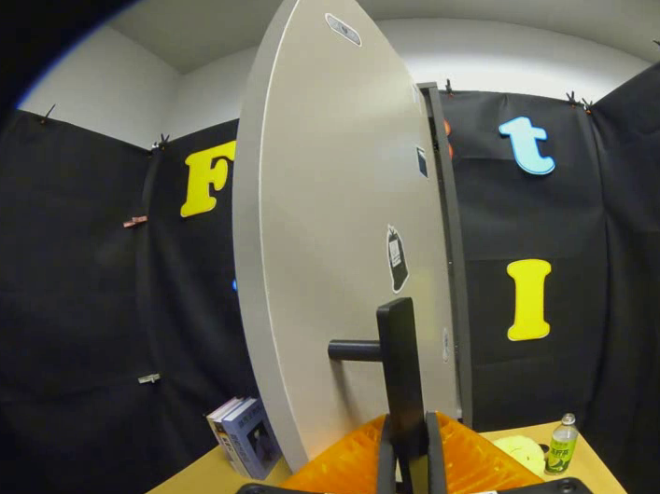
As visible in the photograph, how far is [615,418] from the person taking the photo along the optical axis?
1.710 feet

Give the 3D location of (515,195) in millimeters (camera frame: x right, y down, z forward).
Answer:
(544, -200, 792)

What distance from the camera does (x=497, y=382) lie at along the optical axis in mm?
774

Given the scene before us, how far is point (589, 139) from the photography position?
713mm

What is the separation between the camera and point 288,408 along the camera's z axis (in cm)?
10.2

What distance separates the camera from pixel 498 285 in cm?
79.7

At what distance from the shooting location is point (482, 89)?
2.792 ft

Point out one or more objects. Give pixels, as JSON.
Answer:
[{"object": "door handle", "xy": [400, 377]}]

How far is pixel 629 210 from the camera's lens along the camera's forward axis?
585 millimetres

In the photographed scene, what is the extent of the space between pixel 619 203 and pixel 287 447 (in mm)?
1078

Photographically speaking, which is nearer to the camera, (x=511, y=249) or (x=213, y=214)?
(x=511, y=249)

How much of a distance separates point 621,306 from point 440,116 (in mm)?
878

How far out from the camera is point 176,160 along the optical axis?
104.7 cm

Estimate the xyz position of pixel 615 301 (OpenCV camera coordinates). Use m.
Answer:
(0.883, 0.169, 0.635)

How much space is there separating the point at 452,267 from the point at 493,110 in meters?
0.812

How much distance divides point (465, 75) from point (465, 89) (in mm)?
90

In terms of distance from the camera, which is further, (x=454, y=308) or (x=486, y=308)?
(x=486, y=308)
